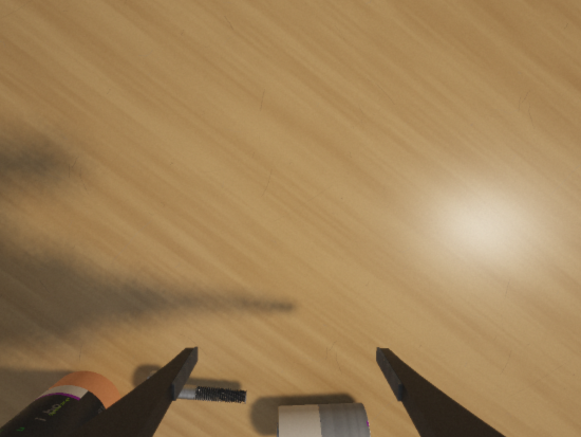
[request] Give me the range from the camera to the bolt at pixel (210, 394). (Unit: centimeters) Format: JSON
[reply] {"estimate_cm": 17.7}
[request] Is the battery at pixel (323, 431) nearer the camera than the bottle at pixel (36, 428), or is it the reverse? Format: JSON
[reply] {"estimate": "bottle"}
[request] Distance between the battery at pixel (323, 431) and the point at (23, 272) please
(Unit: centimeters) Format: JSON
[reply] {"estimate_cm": 19.2}
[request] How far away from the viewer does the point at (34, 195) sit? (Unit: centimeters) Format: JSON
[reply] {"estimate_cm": 18.0}
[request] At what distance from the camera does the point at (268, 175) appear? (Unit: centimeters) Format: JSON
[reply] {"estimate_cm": 18.4}
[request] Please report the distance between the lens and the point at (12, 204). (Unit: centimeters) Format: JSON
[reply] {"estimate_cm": 18.0}
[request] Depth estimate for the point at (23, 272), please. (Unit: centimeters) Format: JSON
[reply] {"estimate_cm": 18.2}
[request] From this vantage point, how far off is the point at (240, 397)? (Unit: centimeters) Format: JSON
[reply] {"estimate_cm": 17.8}
